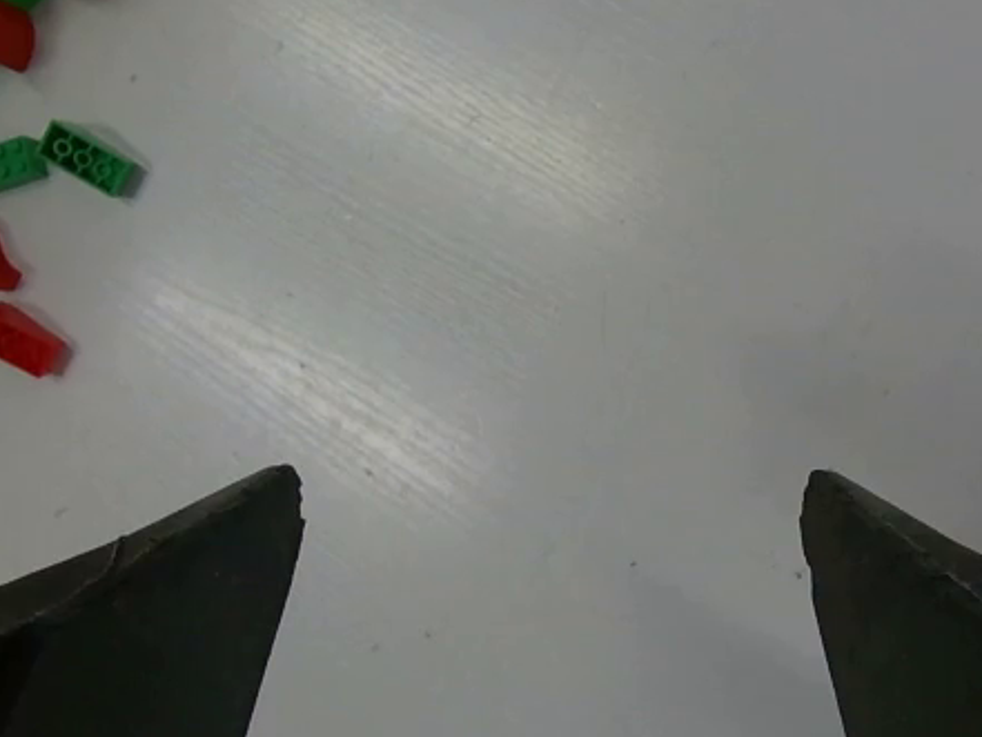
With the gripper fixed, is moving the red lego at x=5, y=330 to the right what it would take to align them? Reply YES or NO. YES
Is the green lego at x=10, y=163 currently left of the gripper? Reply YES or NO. YES
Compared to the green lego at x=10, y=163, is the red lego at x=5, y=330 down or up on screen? down
